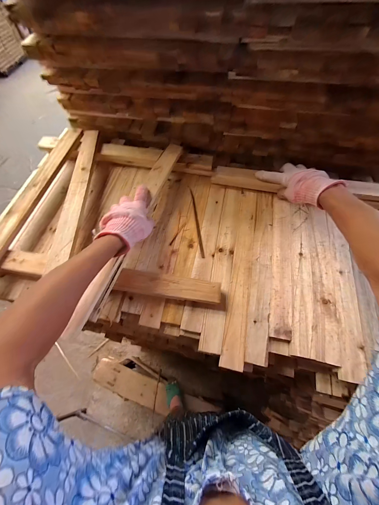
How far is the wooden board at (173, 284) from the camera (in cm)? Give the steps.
Edge pixels: (116, 279), (222, 295)
True size ≈ 21.3 cm
Size in pixels = √((222 − 116)² + (295 − 279)²) = 107 px
Focal length ≈ 200 px
Distance from the camera = focal length × true size ÷ size in pixels = 200 × 21.3 ÷ 107 = 39.8 cm
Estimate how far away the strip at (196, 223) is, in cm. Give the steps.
Edge pixels: (191, 189), (203, 258)
True size ≈ 17.7 cm
Size in pixels = √((203 − 191)² + (258 − 189)²) = 70 px
Distance from the camera = focal length × true size ÷ size in pixels = 200 × 17.7 ÷ 70 = 50.6 cm
